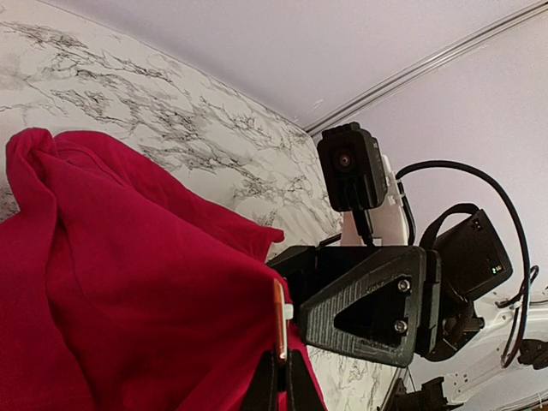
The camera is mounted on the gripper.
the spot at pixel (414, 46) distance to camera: 62.4 cm
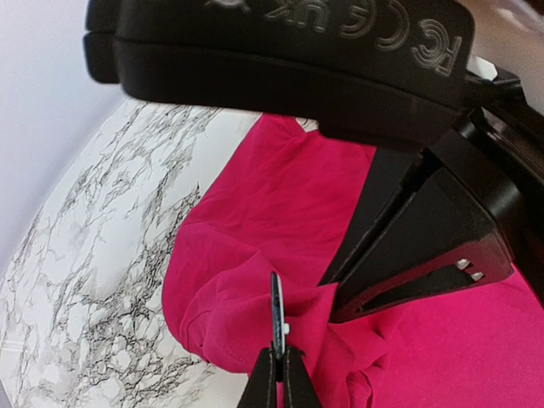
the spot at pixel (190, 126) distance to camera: 37.7 cm
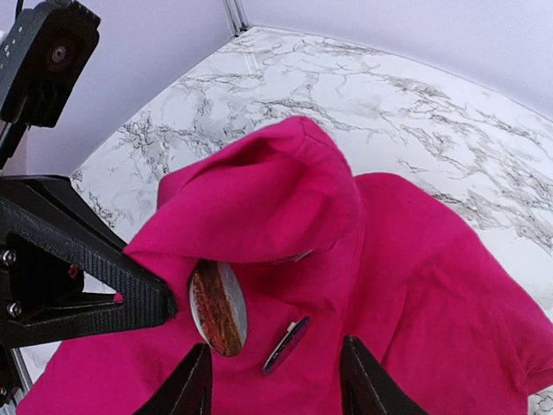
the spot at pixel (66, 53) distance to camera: 9.1 cm
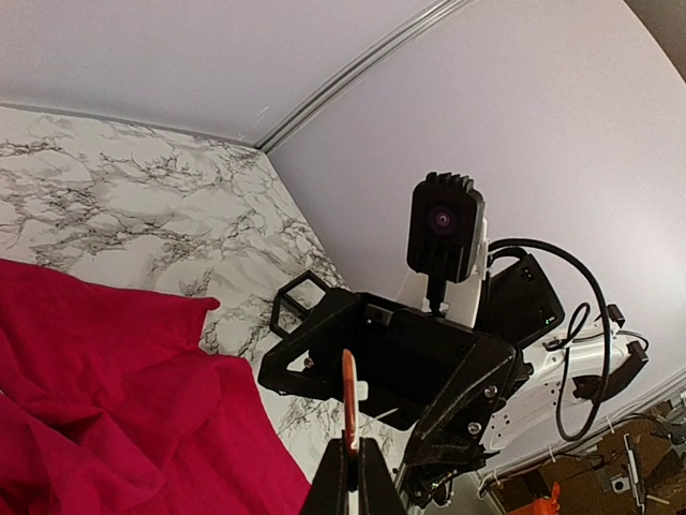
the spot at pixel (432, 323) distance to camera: 19.1 cm
